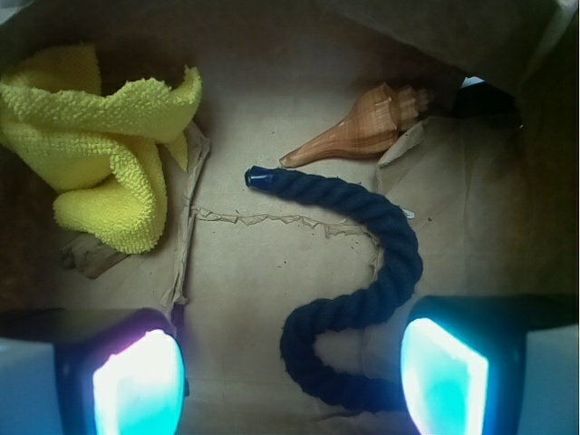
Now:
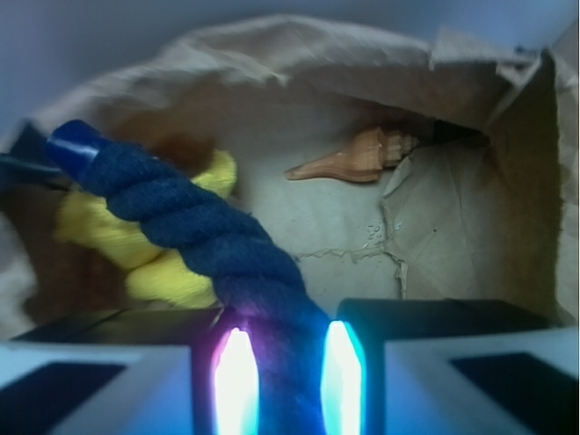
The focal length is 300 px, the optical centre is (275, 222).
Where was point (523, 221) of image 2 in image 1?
[538, 226]
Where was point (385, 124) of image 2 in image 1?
[398, 80]
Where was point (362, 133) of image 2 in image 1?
[367, 85]
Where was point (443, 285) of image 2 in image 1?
[425, 286]
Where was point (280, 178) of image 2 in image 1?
[262, 122]
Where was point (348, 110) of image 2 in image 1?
[356, 51]
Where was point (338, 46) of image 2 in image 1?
out of view
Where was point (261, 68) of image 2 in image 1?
out of view
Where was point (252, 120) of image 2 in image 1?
[237, 41]
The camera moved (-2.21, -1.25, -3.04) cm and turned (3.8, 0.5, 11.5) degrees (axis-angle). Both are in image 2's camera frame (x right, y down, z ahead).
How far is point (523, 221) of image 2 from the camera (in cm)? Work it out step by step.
Same point in image 1: (538, 226)
Lens distortion: too large to triangulate
Depth ≈ 15.3 cm
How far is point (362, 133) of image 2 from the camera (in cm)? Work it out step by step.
Same point in image 1: (367, 85)
Lens distortion: small
With the camera's turn undone = (367, 85) rotated by (-3.8, -0.5, -11.5) degrees = (335, 94)
Parallax in y = 94 - 133 = -39 px
Pixels from centre = 94 - 222 = -128 px
Depth = (focal length * move down - pixels from centre * move ahead) / parallax = (300 * (-1.25) - (-128) * (-3.04)) / (-39) = (-375 - 389.12) / (-39) = -764.12 / (-39) = 19.6 cm
